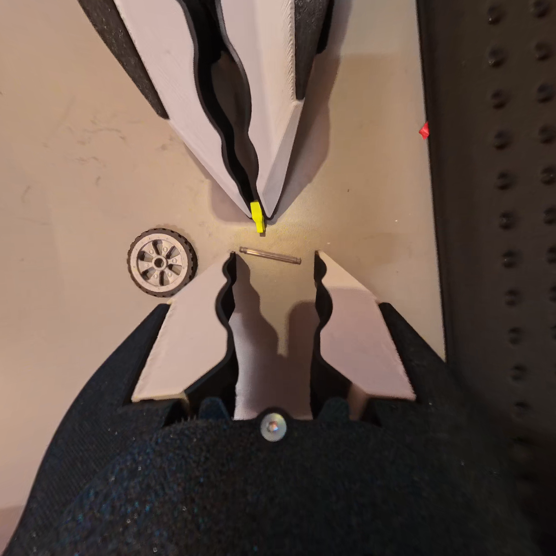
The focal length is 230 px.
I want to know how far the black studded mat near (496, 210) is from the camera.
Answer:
0.130 metres
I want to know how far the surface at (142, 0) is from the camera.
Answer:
0.081 metres
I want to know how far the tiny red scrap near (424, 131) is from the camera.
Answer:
0.146 metres
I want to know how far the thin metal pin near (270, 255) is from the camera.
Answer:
0.156 metres
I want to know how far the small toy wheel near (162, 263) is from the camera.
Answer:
0.160 metres
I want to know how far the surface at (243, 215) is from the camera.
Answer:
0.156 metres
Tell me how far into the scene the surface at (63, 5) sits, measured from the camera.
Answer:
0.153 metres
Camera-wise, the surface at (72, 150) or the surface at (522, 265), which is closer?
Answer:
The surface at (522, 265)
